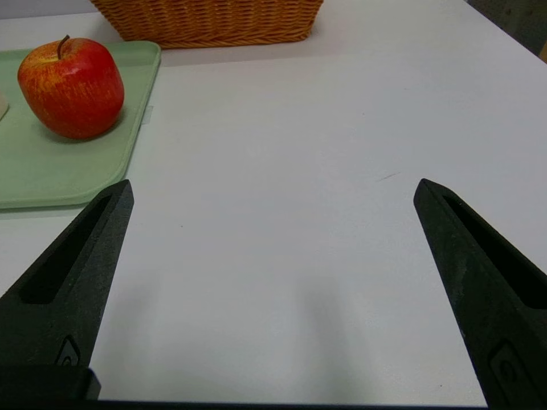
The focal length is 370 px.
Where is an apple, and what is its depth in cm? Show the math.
Position in the image: (69, 77)
Endpoints: (52, 42), (95, 137)
Apparent span = √((95 - 52)² + (137 - 42)²) = 104 px
Real span ≈ 8.2 cm
Distance = focal length × real span / apparent span = 370 × 8.2 / 104 = 29.2 cm
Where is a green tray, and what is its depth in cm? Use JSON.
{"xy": [31, 168], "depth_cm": 30.2}
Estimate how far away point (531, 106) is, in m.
0.321
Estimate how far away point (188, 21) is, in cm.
41.7
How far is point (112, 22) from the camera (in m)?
0.424
